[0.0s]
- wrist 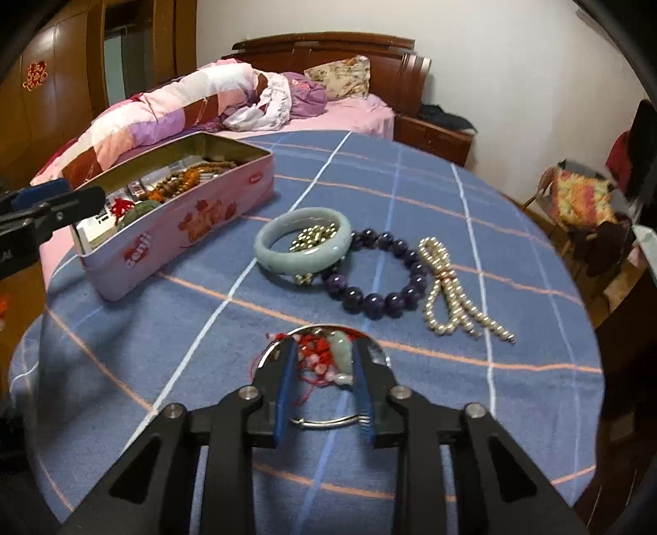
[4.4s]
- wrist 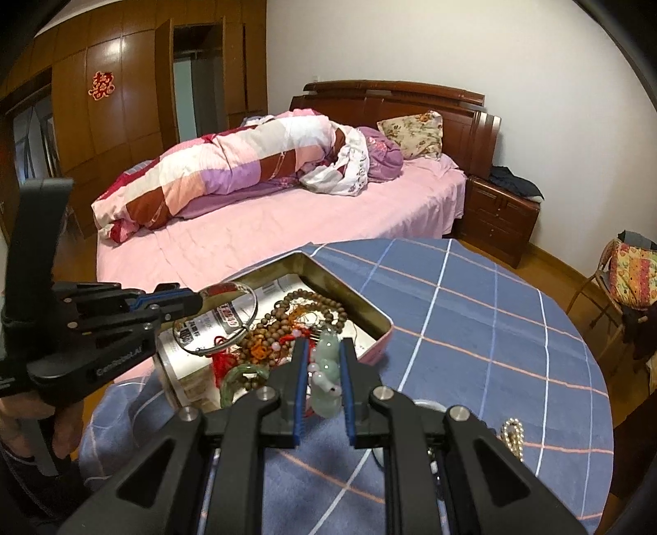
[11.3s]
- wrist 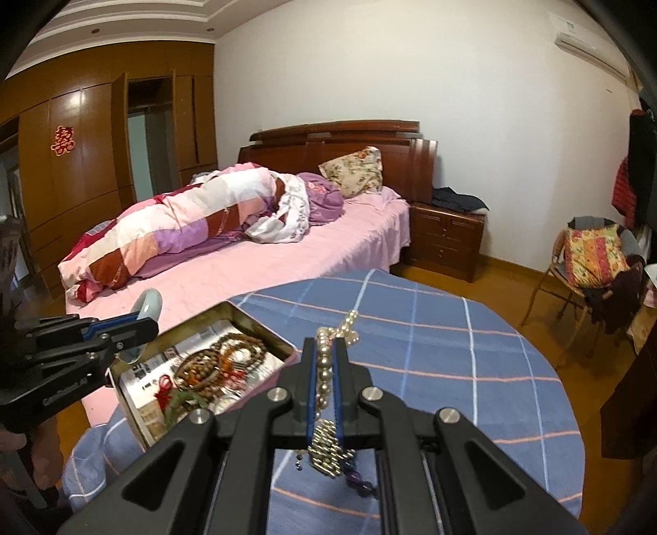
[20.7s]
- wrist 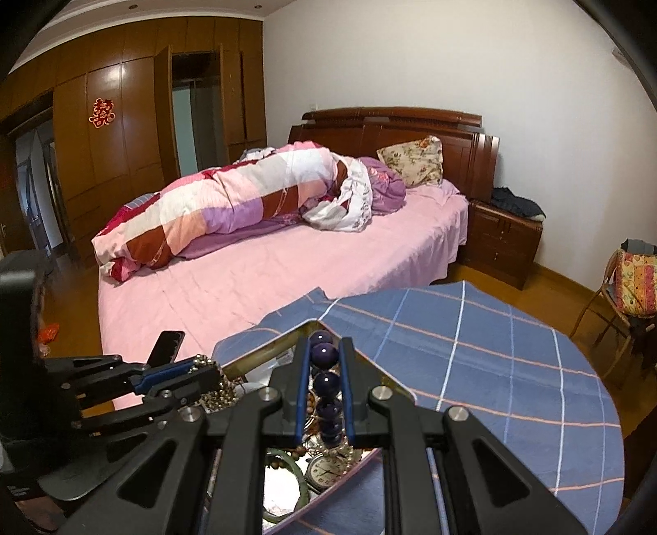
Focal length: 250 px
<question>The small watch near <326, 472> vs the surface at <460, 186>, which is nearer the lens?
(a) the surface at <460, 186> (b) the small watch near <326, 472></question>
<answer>(b) the small watch near <326, 472></answer>
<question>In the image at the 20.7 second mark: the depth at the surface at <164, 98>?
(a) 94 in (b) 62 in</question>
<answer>(b) 62 in</answer>
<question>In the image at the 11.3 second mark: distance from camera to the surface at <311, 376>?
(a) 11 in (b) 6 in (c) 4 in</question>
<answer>(c) 4 in</answer>
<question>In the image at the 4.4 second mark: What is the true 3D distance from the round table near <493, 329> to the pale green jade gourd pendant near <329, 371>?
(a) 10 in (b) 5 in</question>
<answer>(a) 10 in</answer>
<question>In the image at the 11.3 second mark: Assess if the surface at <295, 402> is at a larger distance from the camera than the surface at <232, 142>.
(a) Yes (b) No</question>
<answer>(b) No</answer>
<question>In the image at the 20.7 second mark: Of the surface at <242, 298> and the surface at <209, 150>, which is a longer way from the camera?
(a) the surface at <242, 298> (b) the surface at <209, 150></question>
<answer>(b) the surface at <209, 150></answer>
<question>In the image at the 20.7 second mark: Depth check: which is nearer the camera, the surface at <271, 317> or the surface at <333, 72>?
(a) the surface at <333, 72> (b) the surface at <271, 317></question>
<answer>(b) the surface at <271, 317></answer>
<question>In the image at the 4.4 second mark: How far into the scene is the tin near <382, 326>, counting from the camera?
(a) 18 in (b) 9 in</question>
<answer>(b) 9 in</answer>
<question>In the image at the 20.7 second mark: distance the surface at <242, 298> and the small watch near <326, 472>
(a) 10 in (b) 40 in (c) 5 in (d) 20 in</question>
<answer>(d) 20 in</answer>
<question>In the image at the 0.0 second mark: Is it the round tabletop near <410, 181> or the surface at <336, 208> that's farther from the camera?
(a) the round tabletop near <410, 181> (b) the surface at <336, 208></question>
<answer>(a) the round tabletop near <410, 181></answer>
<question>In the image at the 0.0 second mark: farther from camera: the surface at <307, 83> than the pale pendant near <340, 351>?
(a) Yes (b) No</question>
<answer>(a) Yes</answer>
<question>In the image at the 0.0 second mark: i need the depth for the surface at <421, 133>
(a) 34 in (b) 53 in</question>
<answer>(b) 53 in</answer>
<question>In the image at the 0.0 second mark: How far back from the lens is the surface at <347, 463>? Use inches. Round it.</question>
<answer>4 in</answer>
